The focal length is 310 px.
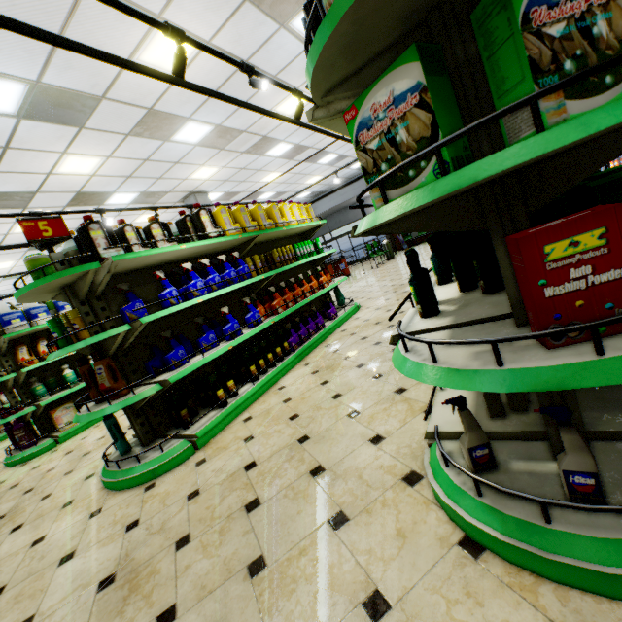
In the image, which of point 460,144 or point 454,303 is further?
point 454,303

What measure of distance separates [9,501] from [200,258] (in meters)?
3.52

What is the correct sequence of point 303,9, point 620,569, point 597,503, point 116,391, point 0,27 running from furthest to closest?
1. point 116,391
2. point 0,27
3. point 303,9
4. point 597,503
5. point 620,569

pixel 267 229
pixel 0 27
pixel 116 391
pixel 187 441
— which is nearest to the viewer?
pixel 0 27

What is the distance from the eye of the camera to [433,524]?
137cm

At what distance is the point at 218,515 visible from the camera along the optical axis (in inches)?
76.9

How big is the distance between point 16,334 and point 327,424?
5.35m

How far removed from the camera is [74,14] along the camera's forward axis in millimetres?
3709

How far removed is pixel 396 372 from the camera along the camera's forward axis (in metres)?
2.96

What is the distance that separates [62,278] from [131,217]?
9.85m

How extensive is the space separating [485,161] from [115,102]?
265 inches

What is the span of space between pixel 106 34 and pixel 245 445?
5.45 meters

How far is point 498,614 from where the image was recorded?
39.2 inches

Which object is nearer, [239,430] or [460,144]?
[460,144]

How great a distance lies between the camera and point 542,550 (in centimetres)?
103

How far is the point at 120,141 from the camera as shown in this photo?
21.2ft

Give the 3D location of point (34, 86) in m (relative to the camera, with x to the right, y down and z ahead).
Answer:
(-3.95, -3.21, 4.44)

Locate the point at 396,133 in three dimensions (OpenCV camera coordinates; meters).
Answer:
(0.28, -0.59, 1.04)

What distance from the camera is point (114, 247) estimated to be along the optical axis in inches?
109

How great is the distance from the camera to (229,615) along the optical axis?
132 cm

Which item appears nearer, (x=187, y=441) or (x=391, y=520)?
(x=391, y=520)

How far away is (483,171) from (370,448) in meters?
1.75

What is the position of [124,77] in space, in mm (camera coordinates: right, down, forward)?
(-2931, -3681, 4898)
